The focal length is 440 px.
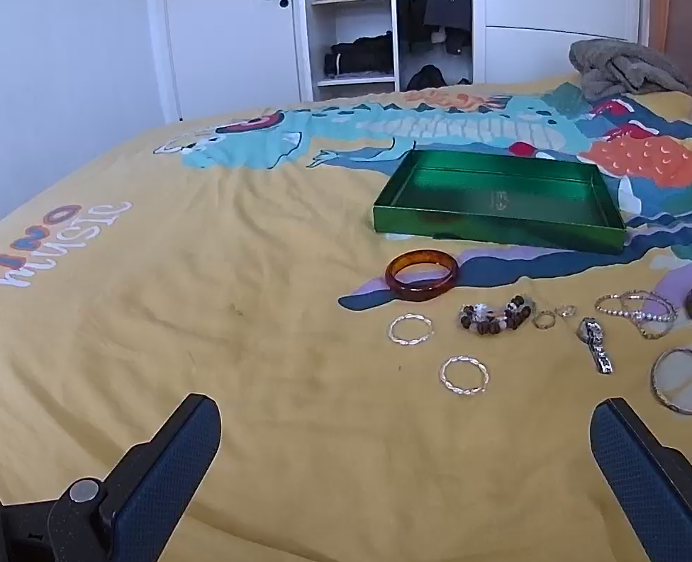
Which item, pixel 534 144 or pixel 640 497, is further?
pixel 534 144

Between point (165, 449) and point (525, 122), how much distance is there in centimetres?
98.4

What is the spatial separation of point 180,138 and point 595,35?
1.624 metres

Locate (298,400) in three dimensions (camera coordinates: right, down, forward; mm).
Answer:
(-38, 92, 331)

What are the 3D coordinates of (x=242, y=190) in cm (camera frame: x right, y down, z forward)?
(-16.7, -14.2, 67.5)

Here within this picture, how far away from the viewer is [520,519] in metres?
0.227

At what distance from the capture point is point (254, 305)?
1.436ft

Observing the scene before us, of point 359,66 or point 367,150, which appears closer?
point 367,150

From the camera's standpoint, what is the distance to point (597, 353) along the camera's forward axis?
32.0 centimetres

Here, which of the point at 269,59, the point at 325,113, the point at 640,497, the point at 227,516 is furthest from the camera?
the point at 269,59

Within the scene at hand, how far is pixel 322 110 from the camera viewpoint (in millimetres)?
1147

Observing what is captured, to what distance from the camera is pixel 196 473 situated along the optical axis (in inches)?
3.68

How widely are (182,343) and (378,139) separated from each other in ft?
1.972

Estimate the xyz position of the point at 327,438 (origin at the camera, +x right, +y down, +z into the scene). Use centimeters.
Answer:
(-1.5, 11.2, 29.9)

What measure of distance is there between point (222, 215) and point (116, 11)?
86.72 inches

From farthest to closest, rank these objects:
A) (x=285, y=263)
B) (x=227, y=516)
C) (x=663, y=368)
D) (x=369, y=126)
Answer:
(x=369, y=126) → (x=285, y=263) → (x=663, y=368) → (x=227, y=516)

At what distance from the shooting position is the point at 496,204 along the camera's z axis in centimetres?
55.8

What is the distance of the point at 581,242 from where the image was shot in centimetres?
43.9

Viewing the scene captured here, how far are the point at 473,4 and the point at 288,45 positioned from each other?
3.720ft

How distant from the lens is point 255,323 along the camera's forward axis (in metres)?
0.413

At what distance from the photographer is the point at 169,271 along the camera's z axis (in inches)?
19.75

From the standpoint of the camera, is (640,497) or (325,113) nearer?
(640,497)

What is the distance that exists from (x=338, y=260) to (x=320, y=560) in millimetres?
325
